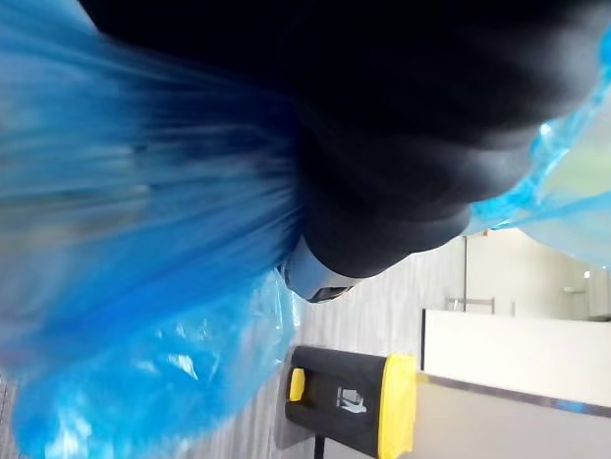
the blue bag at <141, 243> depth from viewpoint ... 6.9 centimetres.
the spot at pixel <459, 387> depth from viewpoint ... 109.8 centimetres.
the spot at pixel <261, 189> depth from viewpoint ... 7.4 centimetres.
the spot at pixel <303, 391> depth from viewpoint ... 111.7 centimetres.
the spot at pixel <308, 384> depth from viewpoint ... 111.1 centimetres.
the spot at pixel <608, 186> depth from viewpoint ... 12.0 centimetres.
